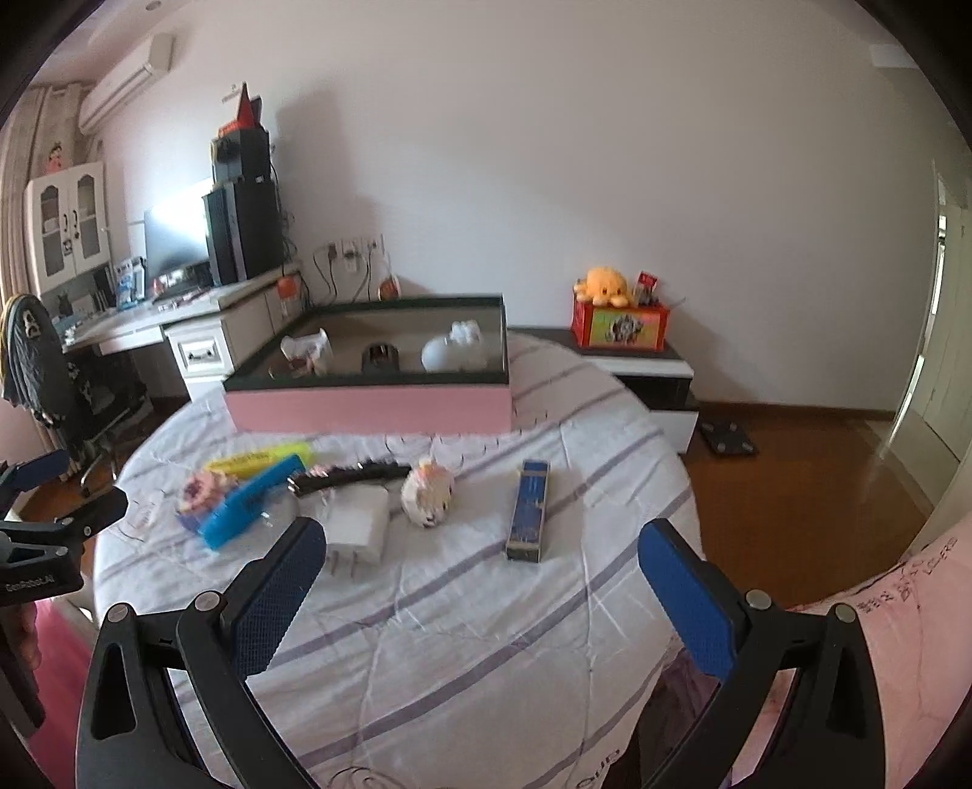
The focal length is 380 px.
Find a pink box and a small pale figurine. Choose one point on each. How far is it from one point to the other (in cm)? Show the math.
Pink box: pixel (400, 401), depth ≈ 30.3 cm
Small pale figurine: pixel (426, 488), depth ≈ 22.7 cm
Gap across the image ≈ 6.5 cm
Depth gap = 30.3 - 22.7 = 7.6 cm
Distance = √(gap across the image² + depth gap²) = √(6.5² + 7.6²) = 10.0 cm
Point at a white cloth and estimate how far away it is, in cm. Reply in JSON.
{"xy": [454, 664], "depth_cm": 15.1}
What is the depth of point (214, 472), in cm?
23.9
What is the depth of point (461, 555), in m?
0.210
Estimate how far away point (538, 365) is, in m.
0.417
